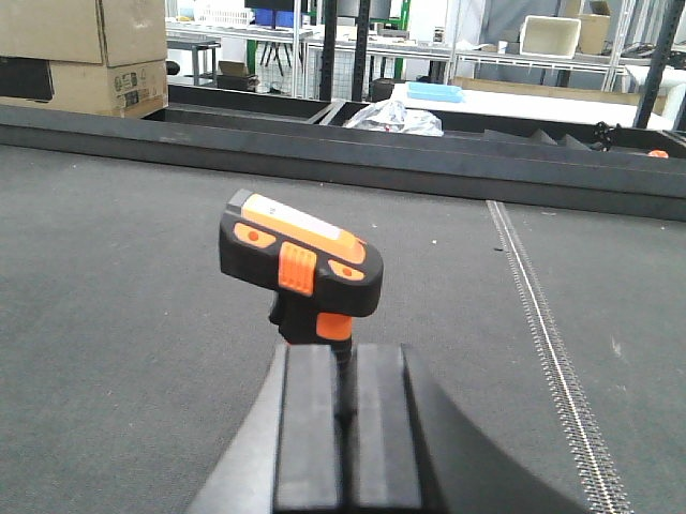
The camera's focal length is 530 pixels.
Let me know whether the surface at (571,282) is farther from the camera than 2 metres. Format: JSON
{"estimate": false}
How far does the camera sit from the surface at (228,185), in metres? Format: JSON
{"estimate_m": 0.916}
How far does the camera sit from the surface at (654,227), in metres? Format: JSON
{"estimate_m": 0.863}
What's the range from the camera to the surface at (38,212), in metres? Format: JSON
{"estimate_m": 0.761}
depth of the surface at (664,410)
Report lengths in metres. Format: JSON
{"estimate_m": 0.460}
